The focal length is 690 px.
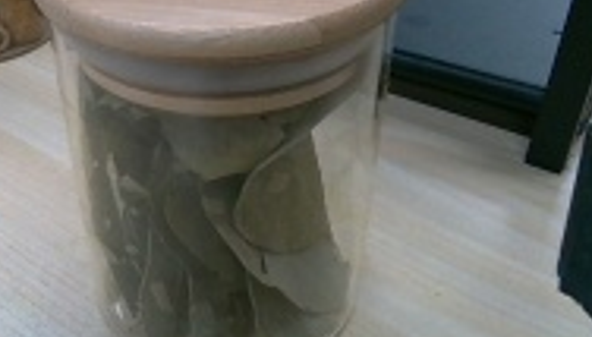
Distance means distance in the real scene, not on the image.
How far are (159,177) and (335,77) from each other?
34mm

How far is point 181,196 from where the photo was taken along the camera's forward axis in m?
0.119

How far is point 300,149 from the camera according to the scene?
0.119m

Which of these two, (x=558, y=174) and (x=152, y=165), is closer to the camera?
(x=152, y=165)

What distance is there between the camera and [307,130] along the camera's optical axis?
0.117 m

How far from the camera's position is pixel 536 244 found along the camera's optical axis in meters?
0.194

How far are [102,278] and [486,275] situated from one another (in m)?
0.095

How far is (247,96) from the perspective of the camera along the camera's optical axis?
0.351 feet

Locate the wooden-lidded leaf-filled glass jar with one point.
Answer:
[225,130]

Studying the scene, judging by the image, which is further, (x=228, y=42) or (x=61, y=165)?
(x=61, y=165)

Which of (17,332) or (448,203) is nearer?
(17,332)

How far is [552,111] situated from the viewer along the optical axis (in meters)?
0.204

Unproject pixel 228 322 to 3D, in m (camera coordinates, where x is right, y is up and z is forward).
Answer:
(-0.014, -0.031, 0.140)

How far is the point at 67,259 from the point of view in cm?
17.2

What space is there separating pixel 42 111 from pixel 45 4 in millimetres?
125

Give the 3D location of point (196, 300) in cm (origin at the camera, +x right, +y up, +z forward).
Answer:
(-2.0, -2.6, 13.5)

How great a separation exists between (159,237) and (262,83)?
38 millimetres

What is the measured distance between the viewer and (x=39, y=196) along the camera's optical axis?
18.9cm
